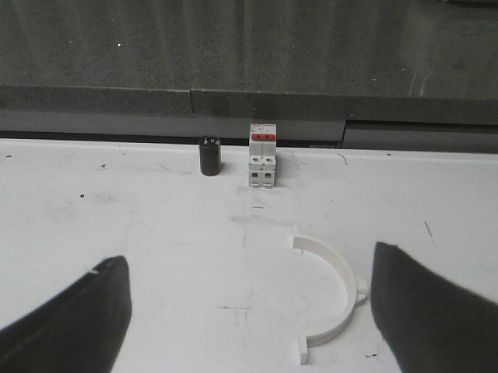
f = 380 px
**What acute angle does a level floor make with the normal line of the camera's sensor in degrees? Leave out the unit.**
42

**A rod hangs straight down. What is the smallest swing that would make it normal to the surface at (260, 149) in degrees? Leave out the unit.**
86

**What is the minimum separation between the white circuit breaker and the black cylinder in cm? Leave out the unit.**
4.2

